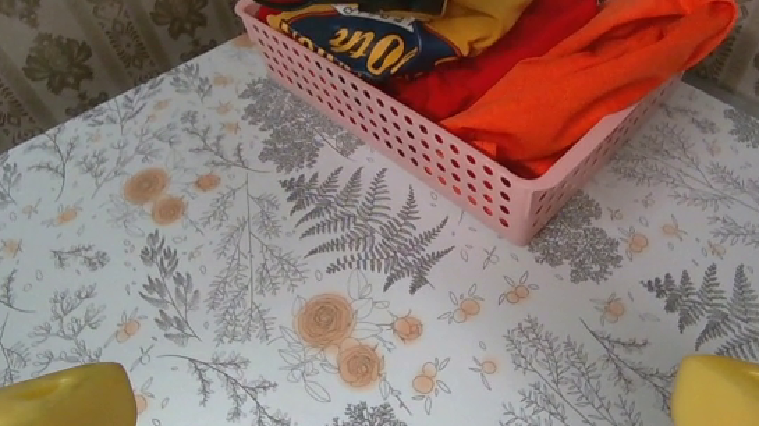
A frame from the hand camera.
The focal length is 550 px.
Question: Work out how far the pink basket @ [405, 144] is from the camera's viewpoint. Reply in plain English.
Answer: 41.8 centimetres.

Question: Teleop check — nudging the hand 17 centimetres forward, would it still be short of the dark logo @ [358, 45]? Yes or no?
Answer: yes

Question: Identify whether the dark logo @ [358, 45] is left or right of the gripper in the image. Reply in plain English.
Answer: Pretty sure it's left.

